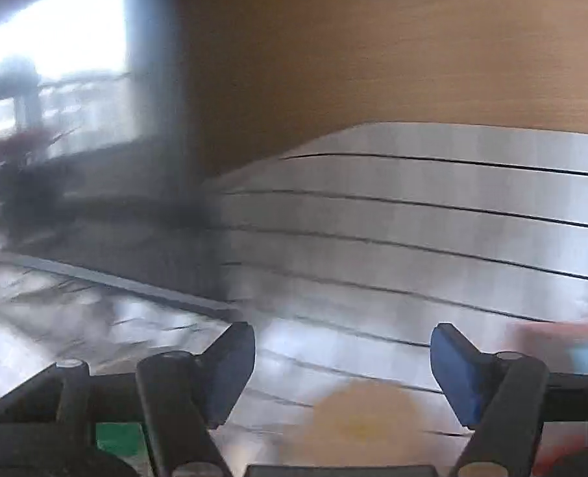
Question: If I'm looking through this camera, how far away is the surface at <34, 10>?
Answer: 0.349 metres

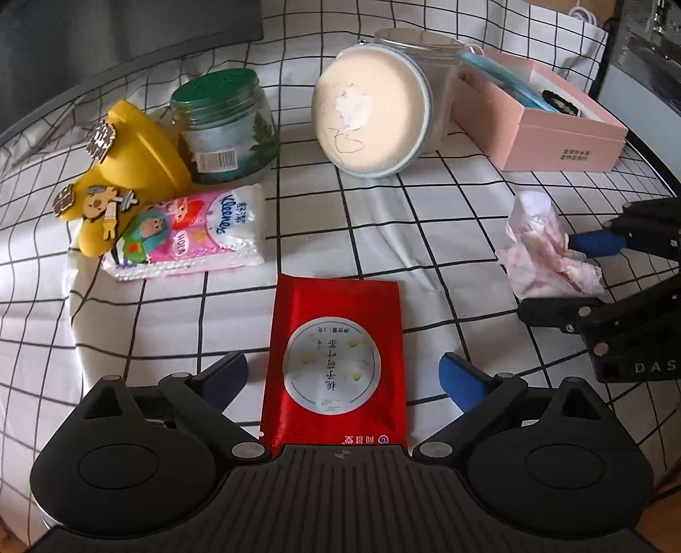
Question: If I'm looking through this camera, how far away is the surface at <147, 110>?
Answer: 0.292 metres

